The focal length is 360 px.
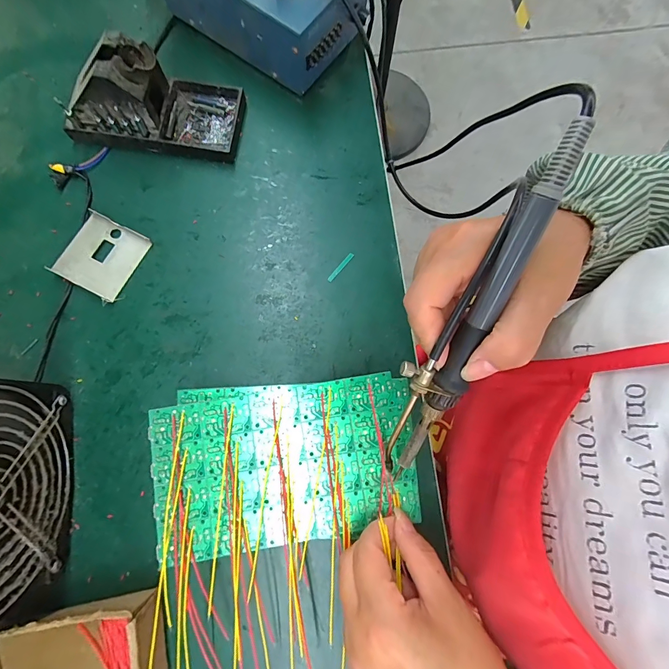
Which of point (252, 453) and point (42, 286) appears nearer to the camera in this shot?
point (252, 453)

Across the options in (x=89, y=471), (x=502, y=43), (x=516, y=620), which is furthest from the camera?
(x=502, y=43)

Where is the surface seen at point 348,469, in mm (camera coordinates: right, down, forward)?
(9, 95, 254)

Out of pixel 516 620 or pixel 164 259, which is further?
pixel 164 259

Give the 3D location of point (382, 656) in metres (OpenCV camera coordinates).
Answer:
(0.023, 0.156, 0.176)

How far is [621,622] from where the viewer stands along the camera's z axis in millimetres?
176

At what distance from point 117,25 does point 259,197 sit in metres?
0.279

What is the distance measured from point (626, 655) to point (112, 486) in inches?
13.53

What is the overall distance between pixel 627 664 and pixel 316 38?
48.9cm

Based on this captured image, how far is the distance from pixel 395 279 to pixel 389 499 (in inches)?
7.50

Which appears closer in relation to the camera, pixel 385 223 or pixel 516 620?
pixel 516 620

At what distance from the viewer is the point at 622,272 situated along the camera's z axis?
0.725ft

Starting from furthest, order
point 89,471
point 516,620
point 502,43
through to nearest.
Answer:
point 502,43, point 89,471, point 516,620

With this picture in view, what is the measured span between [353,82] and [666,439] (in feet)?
1.385

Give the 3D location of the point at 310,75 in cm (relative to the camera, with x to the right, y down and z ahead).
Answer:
(-2.5, -26.4, 36.2)

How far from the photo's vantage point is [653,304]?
205mm

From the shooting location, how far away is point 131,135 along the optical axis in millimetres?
342

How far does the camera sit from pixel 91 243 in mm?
334

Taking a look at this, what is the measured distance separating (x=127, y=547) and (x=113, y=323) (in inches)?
7.43

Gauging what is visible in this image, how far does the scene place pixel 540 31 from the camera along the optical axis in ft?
5.043

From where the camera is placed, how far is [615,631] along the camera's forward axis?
0.176 m

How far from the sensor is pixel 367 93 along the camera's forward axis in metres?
0.397

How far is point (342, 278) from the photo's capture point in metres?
0.339
